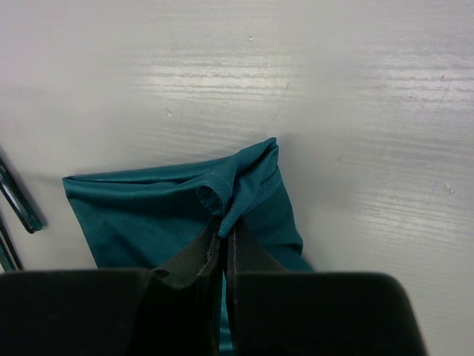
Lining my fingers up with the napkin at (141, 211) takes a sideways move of 6.1 cm to the left.
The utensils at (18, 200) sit 19.2 cm from the gripper's fingertips.
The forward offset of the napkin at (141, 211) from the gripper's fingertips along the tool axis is 3.1 cm.
